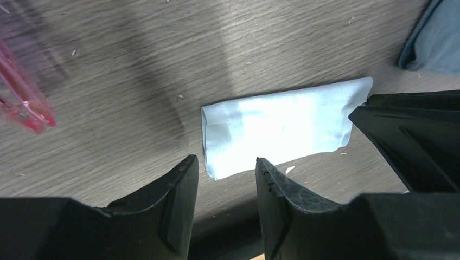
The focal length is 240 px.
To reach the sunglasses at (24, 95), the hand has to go left.
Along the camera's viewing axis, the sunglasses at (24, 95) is 4 in out.
